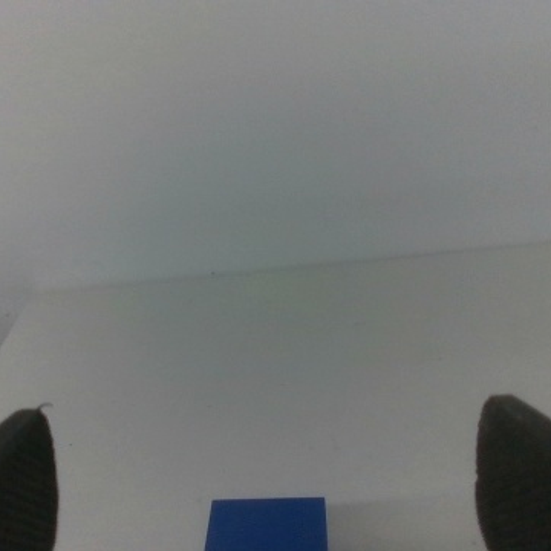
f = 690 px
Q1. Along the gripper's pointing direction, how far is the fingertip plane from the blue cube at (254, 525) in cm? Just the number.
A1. 13.4

